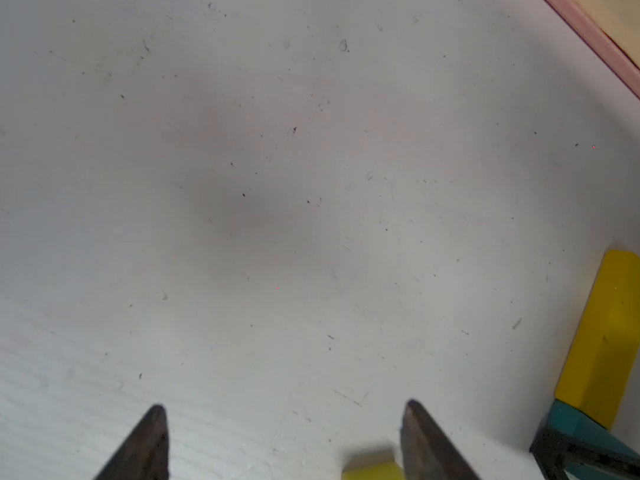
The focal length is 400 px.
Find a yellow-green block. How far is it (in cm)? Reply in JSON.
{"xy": [620, 304], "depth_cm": 22.3}
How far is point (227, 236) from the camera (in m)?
0.170
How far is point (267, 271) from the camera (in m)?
0.175
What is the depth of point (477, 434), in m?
0.206
